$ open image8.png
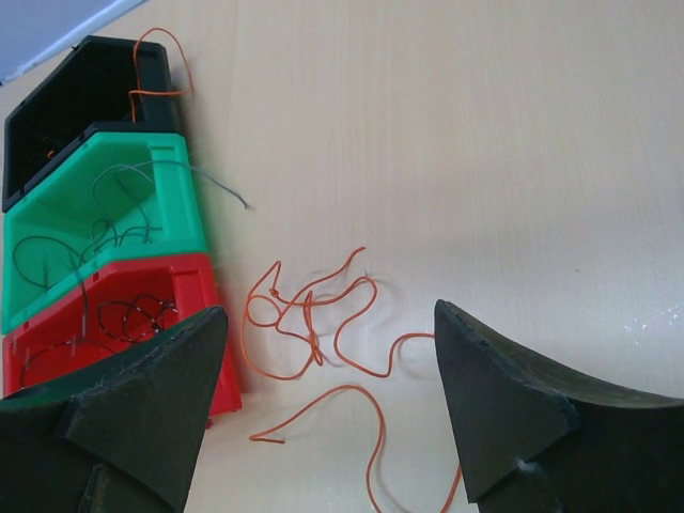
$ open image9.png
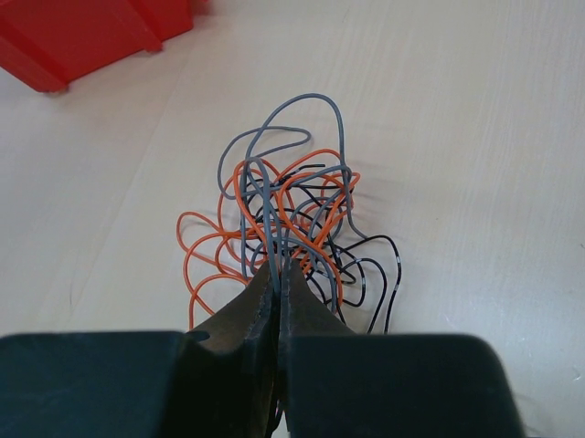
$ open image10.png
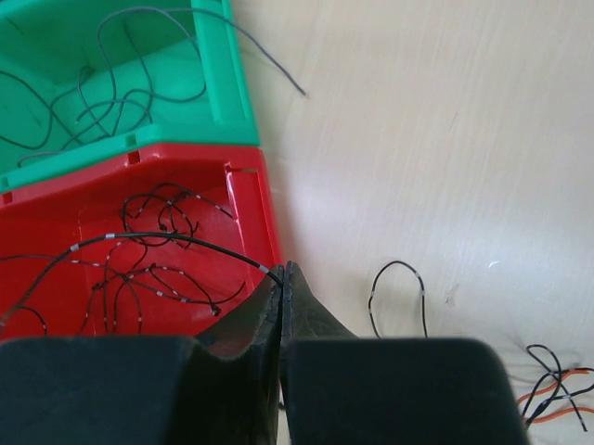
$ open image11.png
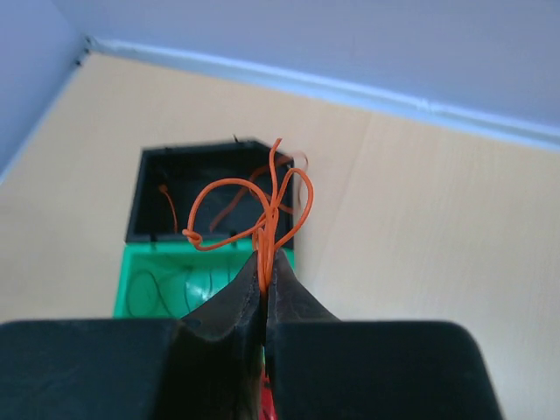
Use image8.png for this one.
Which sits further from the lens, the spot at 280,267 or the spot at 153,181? The spot at 153,181.
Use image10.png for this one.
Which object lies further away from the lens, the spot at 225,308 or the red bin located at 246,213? The spot at 225,308.
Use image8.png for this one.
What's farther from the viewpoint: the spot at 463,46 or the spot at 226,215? The spot at 226,215.
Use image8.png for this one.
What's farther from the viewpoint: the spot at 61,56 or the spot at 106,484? The spot at 61,56.
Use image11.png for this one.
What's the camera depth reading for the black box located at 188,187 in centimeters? 46.7 cm.
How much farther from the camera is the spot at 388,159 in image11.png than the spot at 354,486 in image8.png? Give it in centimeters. 19.3 cm.
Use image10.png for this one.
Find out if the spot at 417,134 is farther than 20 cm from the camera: Yes.
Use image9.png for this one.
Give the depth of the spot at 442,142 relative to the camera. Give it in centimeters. 20.0 cm.
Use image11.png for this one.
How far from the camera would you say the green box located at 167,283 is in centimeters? 42.1 cm.
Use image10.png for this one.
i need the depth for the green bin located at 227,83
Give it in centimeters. 23.2 cm.
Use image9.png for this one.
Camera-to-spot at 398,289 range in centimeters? 18.3 cm.
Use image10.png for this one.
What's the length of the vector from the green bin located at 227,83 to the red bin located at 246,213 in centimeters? 8.4 cm.
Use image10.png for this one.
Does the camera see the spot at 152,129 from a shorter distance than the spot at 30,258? Yes.
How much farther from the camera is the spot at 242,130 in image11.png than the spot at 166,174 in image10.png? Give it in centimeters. 28.2 cm.
